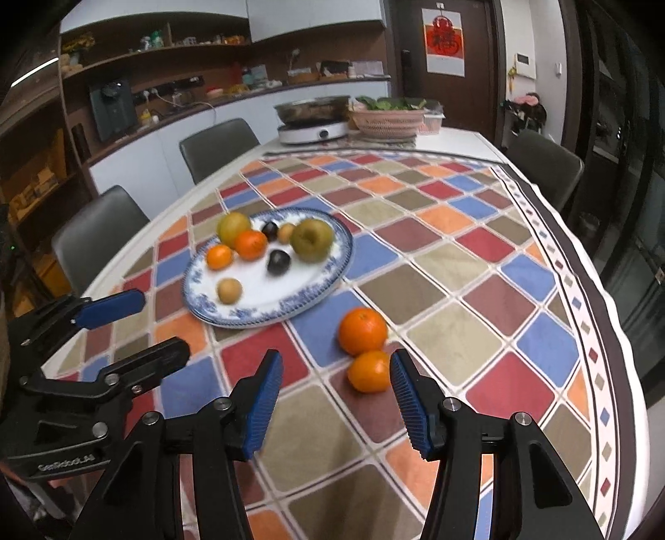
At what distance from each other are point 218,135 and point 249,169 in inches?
16.21

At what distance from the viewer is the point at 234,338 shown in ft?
0.747

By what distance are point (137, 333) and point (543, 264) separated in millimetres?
522

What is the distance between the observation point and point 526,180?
45.0 cm

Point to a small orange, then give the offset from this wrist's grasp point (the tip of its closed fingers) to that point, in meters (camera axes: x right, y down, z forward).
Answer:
(369,371), offset (0.021, 0.022, 0.039)

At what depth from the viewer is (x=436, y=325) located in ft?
0.708

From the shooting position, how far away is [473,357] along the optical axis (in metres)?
0.188

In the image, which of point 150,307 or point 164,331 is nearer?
point 164,331

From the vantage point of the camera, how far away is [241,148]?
883 millimetres

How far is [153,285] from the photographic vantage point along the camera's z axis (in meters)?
0.305

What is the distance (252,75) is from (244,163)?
72.86 inches

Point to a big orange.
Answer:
(363, 331)

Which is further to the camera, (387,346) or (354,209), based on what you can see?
(354,209)

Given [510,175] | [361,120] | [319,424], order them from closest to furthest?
[319,424] < [510,175] < [361,120]

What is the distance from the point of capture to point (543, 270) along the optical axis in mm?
247

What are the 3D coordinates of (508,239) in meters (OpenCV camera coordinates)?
(0.240, -0.066, 0.296)

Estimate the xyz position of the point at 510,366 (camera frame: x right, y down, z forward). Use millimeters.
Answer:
(148, 69, 175)

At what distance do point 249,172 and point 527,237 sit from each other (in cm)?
62.5

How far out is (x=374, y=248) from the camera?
0.993 ft
